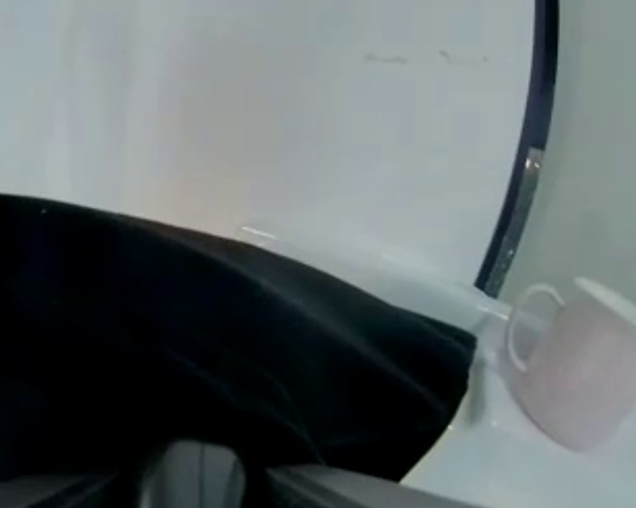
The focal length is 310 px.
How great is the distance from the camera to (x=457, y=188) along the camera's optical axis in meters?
0.29

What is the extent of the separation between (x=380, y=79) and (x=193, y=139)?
256 millimetres

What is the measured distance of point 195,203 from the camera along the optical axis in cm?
42.8

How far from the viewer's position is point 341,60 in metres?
0.31

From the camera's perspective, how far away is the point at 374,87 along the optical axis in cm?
30.3

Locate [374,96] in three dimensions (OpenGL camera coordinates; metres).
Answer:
(0.060, 0.148, -0.304)

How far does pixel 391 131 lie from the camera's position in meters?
0.30

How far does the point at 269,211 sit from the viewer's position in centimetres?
37.4

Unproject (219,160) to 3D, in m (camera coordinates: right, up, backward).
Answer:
(-0.121, 0.126, -0.396)

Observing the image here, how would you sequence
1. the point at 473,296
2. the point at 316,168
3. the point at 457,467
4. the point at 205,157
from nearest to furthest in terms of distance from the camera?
the point at 457,467 < the point at 473,296 < the point at 316,168 < the point at 205,157

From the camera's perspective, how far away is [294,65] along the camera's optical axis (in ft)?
1.09

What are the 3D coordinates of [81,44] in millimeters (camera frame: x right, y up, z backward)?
(-450, 488, -495)

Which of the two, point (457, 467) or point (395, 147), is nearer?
point (457, 467)

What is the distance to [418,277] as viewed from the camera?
30.6 cm

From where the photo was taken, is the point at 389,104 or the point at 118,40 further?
the point at 118,40

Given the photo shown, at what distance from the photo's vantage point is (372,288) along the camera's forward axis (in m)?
0.31

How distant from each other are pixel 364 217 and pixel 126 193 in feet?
1.38

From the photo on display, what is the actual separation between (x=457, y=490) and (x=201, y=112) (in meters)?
0.49

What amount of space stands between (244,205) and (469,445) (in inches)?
13.14

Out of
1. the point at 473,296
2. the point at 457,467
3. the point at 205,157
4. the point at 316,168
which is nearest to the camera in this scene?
the point at 457,467

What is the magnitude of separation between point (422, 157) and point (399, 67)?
0.09 meters

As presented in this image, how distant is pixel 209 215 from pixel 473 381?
35.5cm

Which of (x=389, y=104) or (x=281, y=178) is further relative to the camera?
(x=281, y=178)
